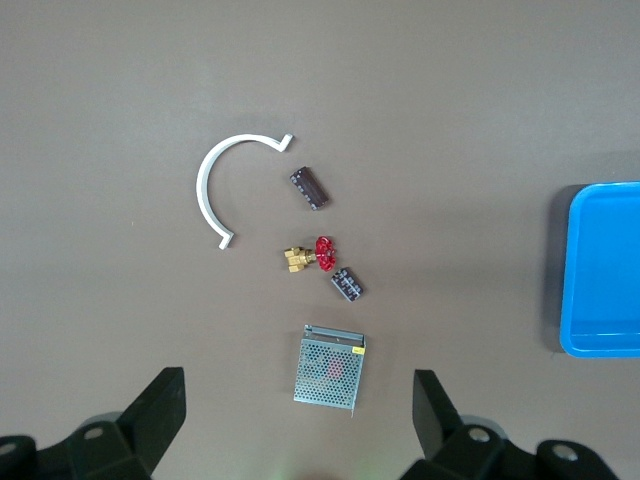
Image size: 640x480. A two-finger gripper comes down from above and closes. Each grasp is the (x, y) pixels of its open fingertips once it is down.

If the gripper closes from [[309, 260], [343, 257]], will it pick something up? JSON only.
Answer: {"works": true}

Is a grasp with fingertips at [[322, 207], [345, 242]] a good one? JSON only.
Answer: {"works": false, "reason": "misses"}

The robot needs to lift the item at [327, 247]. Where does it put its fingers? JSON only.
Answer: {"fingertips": [[311, 253], [339, 248]]}

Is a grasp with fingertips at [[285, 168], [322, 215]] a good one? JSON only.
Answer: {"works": true}

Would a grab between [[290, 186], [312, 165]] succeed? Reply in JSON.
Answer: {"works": true}

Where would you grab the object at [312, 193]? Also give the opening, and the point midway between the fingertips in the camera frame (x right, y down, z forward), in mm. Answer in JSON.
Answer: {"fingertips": [[297, 196], [323, 178]], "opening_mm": 46, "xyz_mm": [-19, -84, 582]}

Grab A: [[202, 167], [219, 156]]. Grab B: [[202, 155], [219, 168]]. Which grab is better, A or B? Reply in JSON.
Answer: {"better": "B", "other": "finger_hits_object"}

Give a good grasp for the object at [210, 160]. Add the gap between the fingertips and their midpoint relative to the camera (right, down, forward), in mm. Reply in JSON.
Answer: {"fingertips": [[201, 157], [219, 168]], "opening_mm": 31, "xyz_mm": [-170, -122, 583]}

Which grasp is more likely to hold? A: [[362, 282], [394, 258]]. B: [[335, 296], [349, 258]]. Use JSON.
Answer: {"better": "B", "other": "misses"}

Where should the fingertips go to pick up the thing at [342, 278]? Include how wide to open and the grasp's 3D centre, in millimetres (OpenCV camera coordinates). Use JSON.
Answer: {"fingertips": [[335, 290], [359, 272]], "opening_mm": 48, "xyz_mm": [38, 59, 608]}

